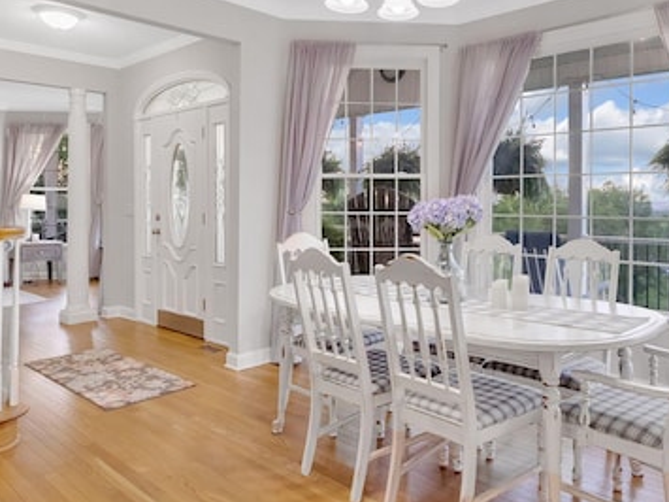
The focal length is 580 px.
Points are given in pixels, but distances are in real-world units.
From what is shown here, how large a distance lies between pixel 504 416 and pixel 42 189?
31.5ft

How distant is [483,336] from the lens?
2.11 metres

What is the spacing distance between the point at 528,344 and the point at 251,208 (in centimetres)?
295

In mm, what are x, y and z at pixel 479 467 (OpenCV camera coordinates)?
(685, 1001, 2705)

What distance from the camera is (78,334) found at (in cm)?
588

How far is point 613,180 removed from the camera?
3.70 metres

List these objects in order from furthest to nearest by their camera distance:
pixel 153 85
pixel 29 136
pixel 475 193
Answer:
1. pixel 29 136
2. pixel 153 85
3. pixel 475 193

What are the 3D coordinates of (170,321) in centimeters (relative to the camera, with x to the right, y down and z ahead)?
(-151, 65, 590)

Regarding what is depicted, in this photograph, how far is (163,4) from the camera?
396cm

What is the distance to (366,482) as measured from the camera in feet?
8.88

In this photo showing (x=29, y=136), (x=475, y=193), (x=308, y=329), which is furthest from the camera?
(x=29, y=136)

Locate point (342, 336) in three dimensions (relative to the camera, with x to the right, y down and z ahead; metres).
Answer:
(0.05, 0.37, 2.61)

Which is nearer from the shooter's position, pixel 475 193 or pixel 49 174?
pixel 475 193

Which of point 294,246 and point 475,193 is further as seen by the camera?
point 475,193

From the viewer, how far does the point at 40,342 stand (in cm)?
563

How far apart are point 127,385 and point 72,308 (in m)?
2.54

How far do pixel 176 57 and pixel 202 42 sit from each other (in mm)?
493

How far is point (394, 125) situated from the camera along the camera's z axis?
4.70m

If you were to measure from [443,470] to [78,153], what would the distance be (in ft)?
16.9

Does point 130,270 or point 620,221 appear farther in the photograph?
point 130,270

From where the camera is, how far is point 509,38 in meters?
4.03

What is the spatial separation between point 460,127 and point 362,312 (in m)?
2.26

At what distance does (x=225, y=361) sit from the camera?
4772 millimetres
